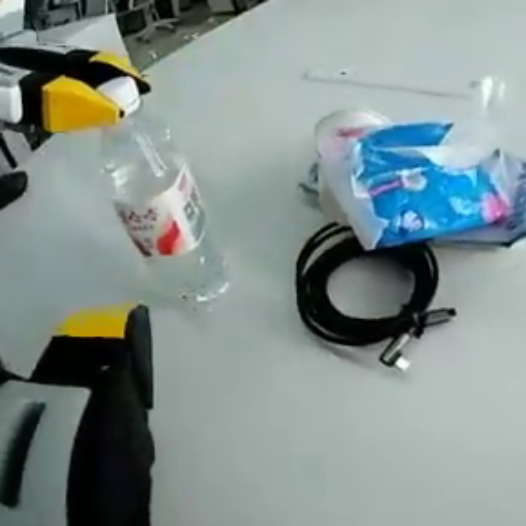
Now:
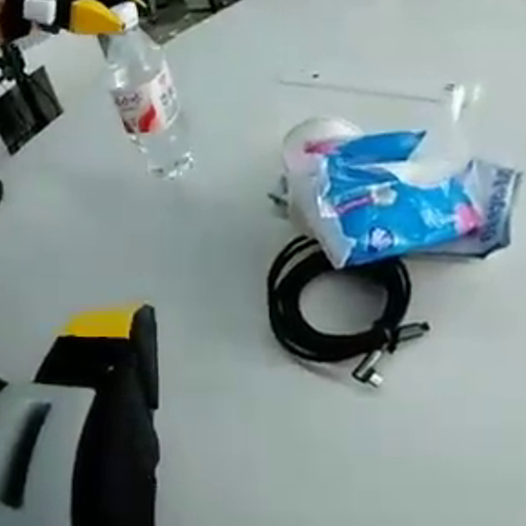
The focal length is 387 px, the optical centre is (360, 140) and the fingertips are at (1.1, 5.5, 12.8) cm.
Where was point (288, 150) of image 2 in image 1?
[321, 136]
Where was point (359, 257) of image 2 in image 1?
[390, 239]
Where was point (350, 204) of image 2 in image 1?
[382, 188]
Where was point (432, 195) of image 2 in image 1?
[460, 183]
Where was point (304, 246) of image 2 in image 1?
[334, 233]
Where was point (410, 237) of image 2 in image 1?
[439, 222]
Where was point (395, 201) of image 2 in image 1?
[425, 187]
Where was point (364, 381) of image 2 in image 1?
[390, 365]
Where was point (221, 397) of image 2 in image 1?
[245, 380]
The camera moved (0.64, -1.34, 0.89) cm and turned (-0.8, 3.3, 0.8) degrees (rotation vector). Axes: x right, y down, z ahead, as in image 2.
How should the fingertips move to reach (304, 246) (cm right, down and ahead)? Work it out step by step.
In image 1: (334, 233)
Lens distortion: too large to triangulate
Depth by eye ≈ 30.6 cm
Right of the camera ≈ -4.5 cm
Down from the camera ≈ 8.7 cm
From the fingertips = (right, down, depth) - fingertips = (-4.5, 8.7, 30.6) - (1.1, 5.5, 12.8) = (-5.6, 3.2, 17.8) cm
Would the fingertips close on that exact spot? no
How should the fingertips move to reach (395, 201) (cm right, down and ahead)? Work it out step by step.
In image 1: (425, 187)
Lens distortion: small
Corrected for the turn = (425, 187) rotated by (0.8, -3.3, -0.8) degrees = (403, 180)
Shift in y = 180 - 201 = -21 px
Pixels from centre = 180 - 140 = 40 px
Depth = (focal length * move down - pixels from centre * move ahead) / shift = (387 * (-1.34) - 40 * 0.89) / (-21) = (-518.58 - 35.6) / (-21) = -554.18 / (-21) = 26.4 cm
Right of the camera = (x - centre x) * depth / focal length = (395 - 360) * 26.4 / 387 = 2.4 cm
Down from the camera = (y - centre y) * depth / focal length = (201 - 140) * 26.4 / 387 = 4.2 cm
From the fingertips = (right, down, depth) - fingertips = (2.4, 4.2, 26.4) - (1.1, 5.5, 12.8) = (1.3, -1.3, 13.6) cm
Would the fingertips close on that exact spot? no
